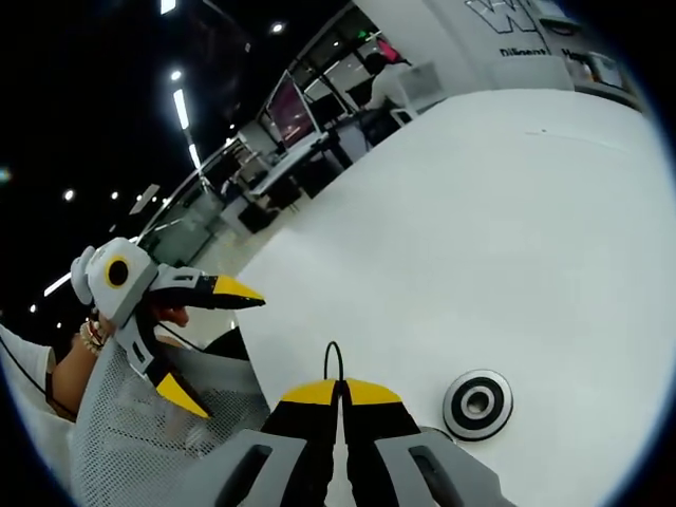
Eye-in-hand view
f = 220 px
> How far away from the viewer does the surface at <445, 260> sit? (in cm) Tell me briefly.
It's about 19.8 cm away.
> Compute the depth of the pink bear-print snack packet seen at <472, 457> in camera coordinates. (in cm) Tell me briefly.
I can't see the pink bear-print snack packet here.
